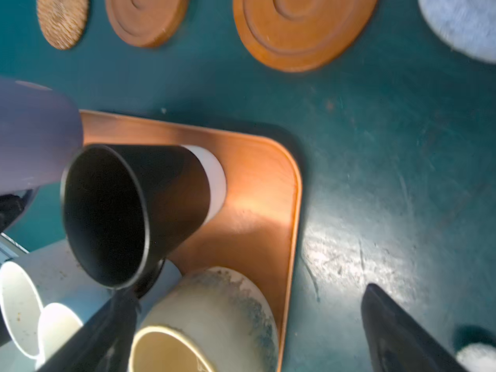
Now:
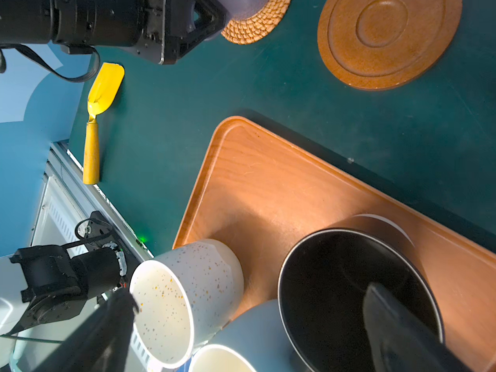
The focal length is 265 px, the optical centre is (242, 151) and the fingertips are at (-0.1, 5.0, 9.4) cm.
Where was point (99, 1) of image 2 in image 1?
out of view
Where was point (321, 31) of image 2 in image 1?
[109, 12]
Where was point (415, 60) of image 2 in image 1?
[170, 6]
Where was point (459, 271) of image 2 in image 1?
[249, 164]
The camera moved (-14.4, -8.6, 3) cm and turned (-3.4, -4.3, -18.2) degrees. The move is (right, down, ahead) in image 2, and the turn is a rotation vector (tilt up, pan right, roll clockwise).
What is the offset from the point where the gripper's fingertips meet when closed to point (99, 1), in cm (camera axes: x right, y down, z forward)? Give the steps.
Same point in image 1: out of view, so can't triangulate
Estimated depth ~ 15.8 cm
Right of the camera ~ -8.6 cm
Down from the camera ~ -8.3 cm
From the fingertips = (right, down, depth) - fingertips = (-8.6, -8.3, 15.8) - (-0.1, 5.0, 9.4) = (-8.5, -13.3, 6.4) cm
Between the fingers? no
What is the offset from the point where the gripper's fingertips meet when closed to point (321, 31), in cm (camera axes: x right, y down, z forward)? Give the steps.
Same point in image 1: (109, 12)
Lens distortion: small
Without the rotation = (109, 12) rotated by (3.4, 4.3, 18.2) degrees = (181, -37)
Disparity in x = 181 - 321 = -140 px
Pixels from centre = 181 - 242 = -61 px
Depth = (focal length * move right - pixels from centre * move ahead) / disparity = (265 * (-14.4) - (-61) * 3) / (-140) = (-3816 - (-183)) / (-140) = -3633 / (-140) = 25.9 cm
Right of the camera ~ 7.7 cm
Down from the camera ~ -10.9 cm
From the fingertips = (right, down, depth) - fingertips = (7.7, -10.9, 25.9) - (-0.1, 5.0, 9.4) = (7.8, -15.9, 16.5) cm
Between the fingers? no
